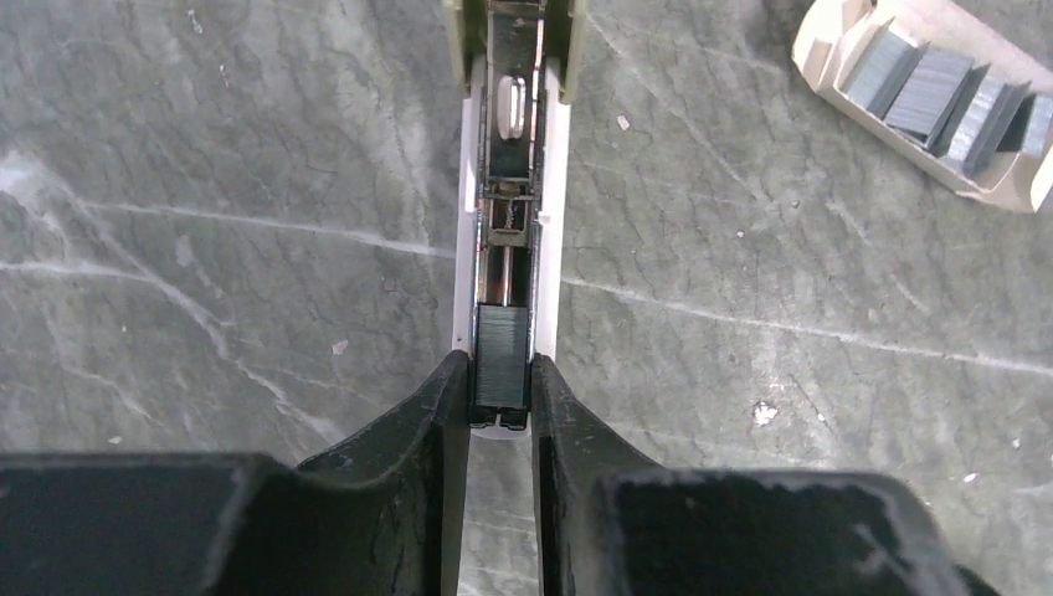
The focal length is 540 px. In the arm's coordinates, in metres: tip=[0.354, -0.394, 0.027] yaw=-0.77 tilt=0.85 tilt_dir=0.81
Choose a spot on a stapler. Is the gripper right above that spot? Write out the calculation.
Stapler: pixel (512, 186)
Going straight down, the gripper lands at: (503, 364)
Gap right in the image ≈ 0.002 m
Gap up in the image ≈ 0.045 m
Image right, in the arm's axes = (cos(yaw), sin(yaw)) = (cos(-0.77), sin(-0.77)) = (0.718, -0.696)
Image up, in the arm's axes = (-sin(yaw), cos(yaw)) = (0.696, 0.718)
Move = gap right * image right + gap up * image up = 0.002 * (0.718, -0.696) + 0.045 * (0.696, 0.718) = (0.033, 0.031) m
Goal = tip + move = (0.354, -0.394) + (0.033, 0.031) = (0.387, -0.363) m
Length of the move = sqrt(0.033^2 + 0.031^2) = 0.045 m
Lined up (within 0.02 m)? 0.045 >= 0.02, so no
